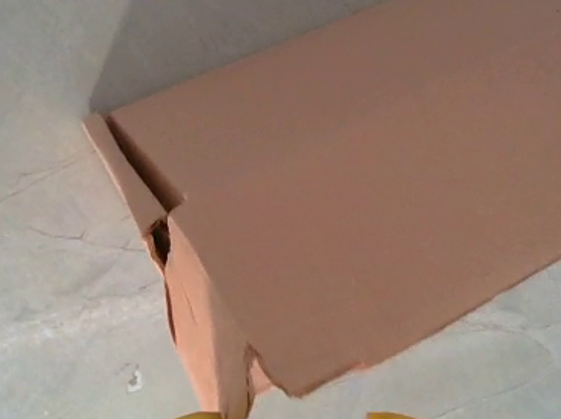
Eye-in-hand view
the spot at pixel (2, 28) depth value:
0.172 m
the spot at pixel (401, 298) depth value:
0.078 m
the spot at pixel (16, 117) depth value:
0.180 m
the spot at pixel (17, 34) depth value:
0.174 m
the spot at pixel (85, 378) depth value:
0.214 m
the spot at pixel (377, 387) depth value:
0.268 m
